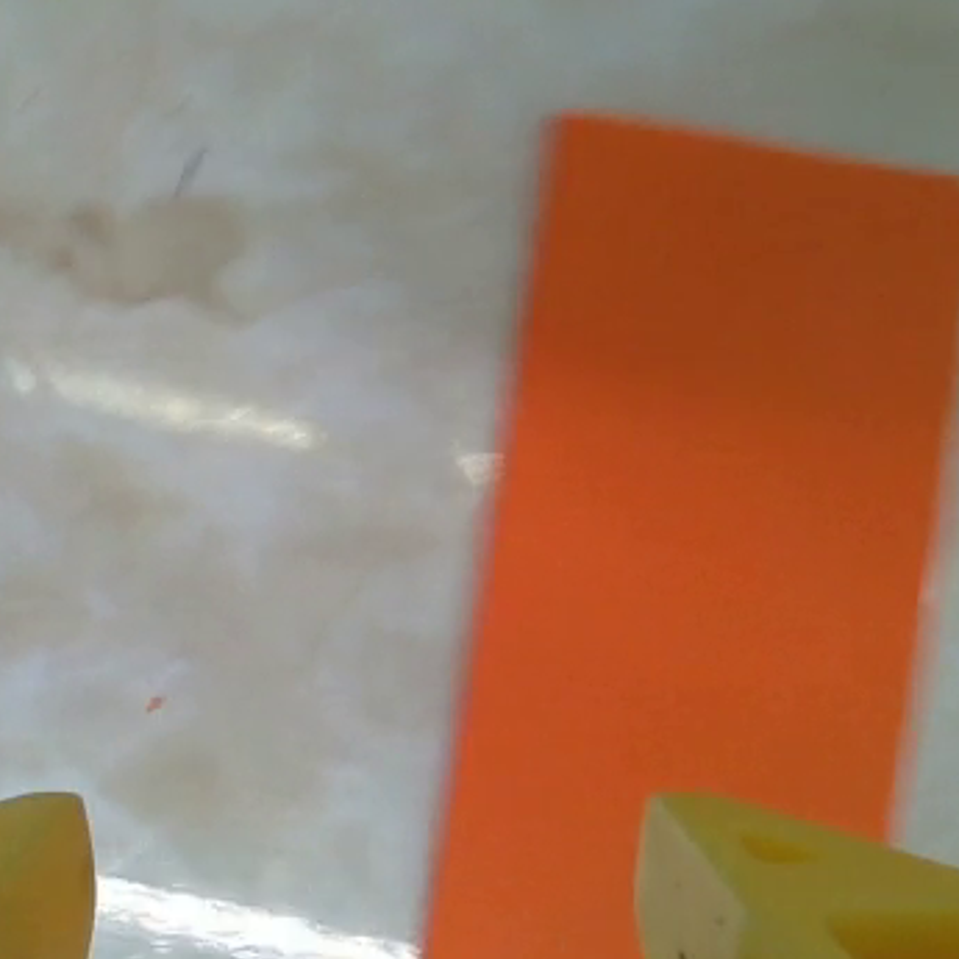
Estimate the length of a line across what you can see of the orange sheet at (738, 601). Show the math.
Real size ≈ 9.4 cm
Edge pixels: (487, 561), (916, 630)
Size in the image = √((916 - 487)² + (630 - 561)²) = 435 px
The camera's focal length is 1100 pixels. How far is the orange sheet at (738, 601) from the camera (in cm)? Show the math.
Distance = focal length · real size / size in the image = 1100 · 9.4 / 435 = 23.8 cm
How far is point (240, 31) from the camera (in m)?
0.24
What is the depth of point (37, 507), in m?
0.24
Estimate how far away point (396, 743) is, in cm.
23.6
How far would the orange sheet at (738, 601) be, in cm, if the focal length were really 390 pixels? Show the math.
Distance = focal length · real size / size in the image = 390 · 9.4 / 435 = 8.4 cm
